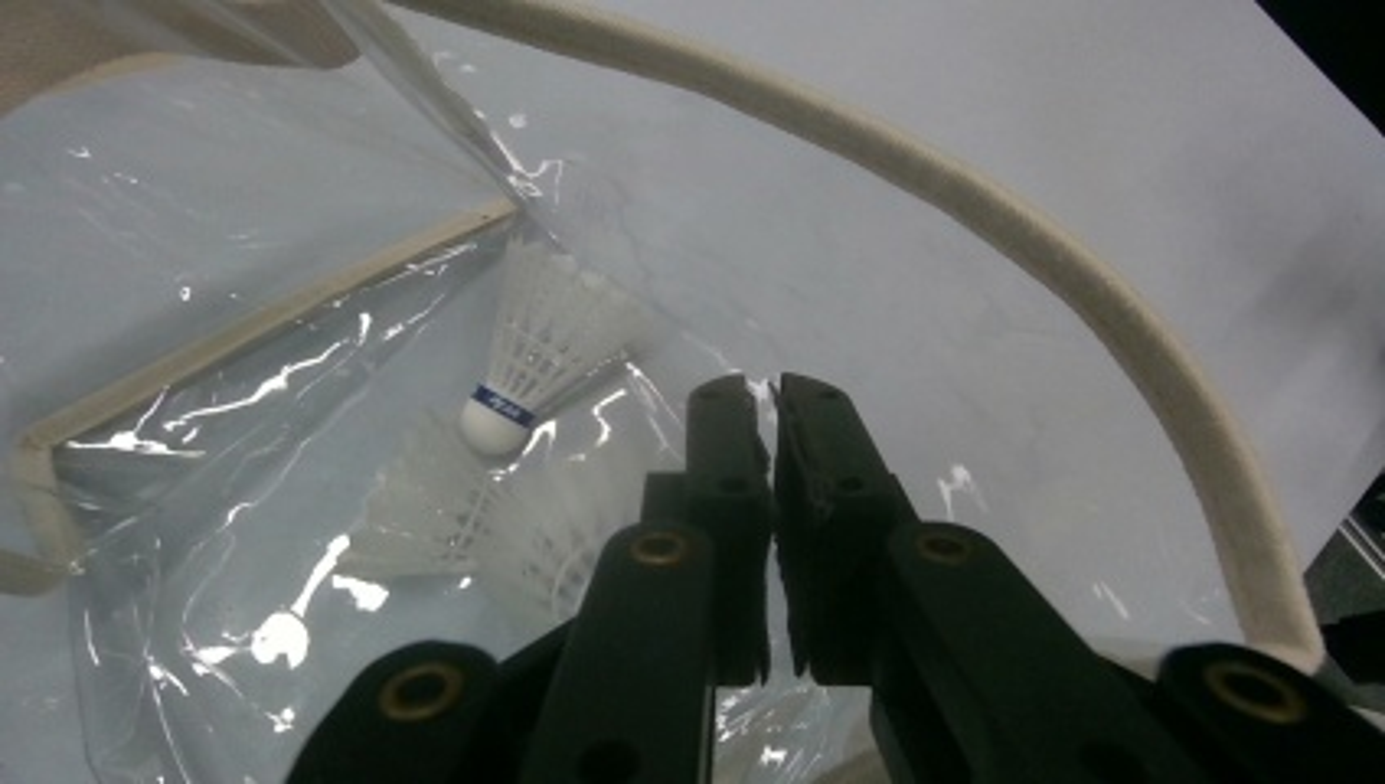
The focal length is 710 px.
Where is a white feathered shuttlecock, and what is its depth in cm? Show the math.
Pixel: (547, 530)
Opposite edges: (504, 603), (609, 442)
Size in pixels = sqrt((609 - 504)**2 + (603 - 442)**2) = 192 px
Physical size ~ 7.5 cm
Distance from the camera = focal length * physical size / size in pixels = 710 * 7.5 / 192 = 27.7 cm
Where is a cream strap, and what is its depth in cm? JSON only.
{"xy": [906, 158], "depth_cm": 11.0}
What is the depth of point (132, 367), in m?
0.261
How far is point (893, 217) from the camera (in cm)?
37.2
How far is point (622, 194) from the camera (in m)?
0.336
